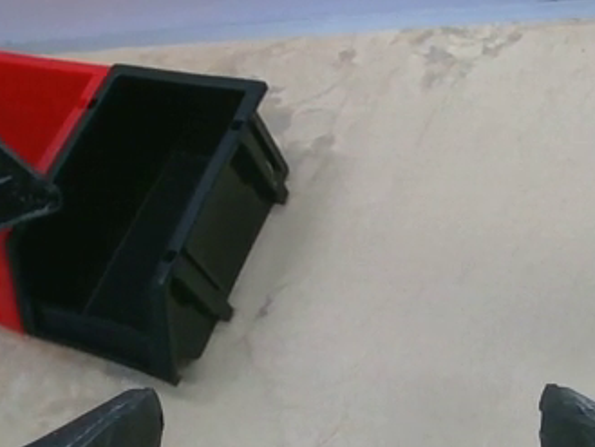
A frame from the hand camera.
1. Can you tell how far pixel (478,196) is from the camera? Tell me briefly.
The depth of pixel (478,196) is 0.438m.
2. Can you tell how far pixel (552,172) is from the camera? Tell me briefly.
In camera coordinates, pixel (552,172) has a depth of 0.430m.
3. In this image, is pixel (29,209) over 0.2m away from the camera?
yes
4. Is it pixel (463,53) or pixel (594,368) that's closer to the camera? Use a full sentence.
In this photo, of pixel (463,53) and pixel (594,368), the one closer to the camera is pixel (594,368).
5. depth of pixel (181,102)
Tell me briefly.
Pixel (181,102) has a depth from the camera of 0.480m.
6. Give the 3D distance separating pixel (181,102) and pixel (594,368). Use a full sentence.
The vector from pixel (181,102) to pixel (594,368) has a length of 0.301m.
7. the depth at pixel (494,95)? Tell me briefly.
The range from the camera to pixel (494,95) is 0.477m.
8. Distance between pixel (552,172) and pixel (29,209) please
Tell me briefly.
The distance of pixel (552,172) from pixel (29,209) is about 0.297m.
